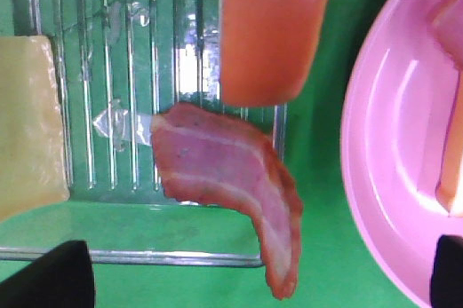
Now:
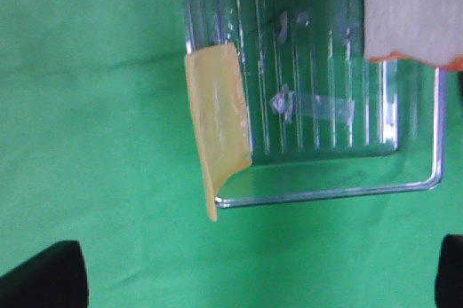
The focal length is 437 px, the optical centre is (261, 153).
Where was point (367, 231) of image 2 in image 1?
[220, 303]
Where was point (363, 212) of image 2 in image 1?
[217, 278]
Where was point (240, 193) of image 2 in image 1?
[5, 236]
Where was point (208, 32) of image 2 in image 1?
[16, 18]
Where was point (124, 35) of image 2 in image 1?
out of view
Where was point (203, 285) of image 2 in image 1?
out of view
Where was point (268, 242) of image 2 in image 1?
hidden
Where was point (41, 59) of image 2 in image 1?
out of view
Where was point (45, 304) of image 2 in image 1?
on the gripper
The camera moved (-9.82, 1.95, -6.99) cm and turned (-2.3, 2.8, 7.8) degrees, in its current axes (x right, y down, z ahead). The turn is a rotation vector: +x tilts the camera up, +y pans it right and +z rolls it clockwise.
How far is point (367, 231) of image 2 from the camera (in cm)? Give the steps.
Same point in image 1: (220, 303)
Lens distortion: small
Corrected for the turn = (220, 303) rotated by (2.3, -2.8, -7.8) degrees = (219, 290)
Parallax in x = 219 - 367 = -148 px
Pixels from centre = 219 - 261 = -42 px
Depth = (focal length * move right - pixels from centre * move ahead) / parallax = (437 * (-9.82) - (-42) * (-6.99)) / (-148) = (-4291.34 - 293.58) / (-148) = -4584.92 / (-148) = 31.0 cm
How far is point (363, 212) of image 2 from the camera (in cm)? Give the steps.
Same point in image 1: (217, 278)
Lens distortion: small
Corrected for the turn = (217, 278) rotated by (2.3, -2.8, -7.8) degrees = (212, 266)
Parallax in x = 212 - 363 = -151 px
Pixels from centre = 212 - 261 = -49 px
Depth = (focal length * move right - pixels from centre * move ahead) / parallax = (437 * (-9.82) - (-49) * (-6.99)) / (-151) = (-4291.34 - 342.51) / (-151) = -4633.85 / (-151) = 30.7 cm
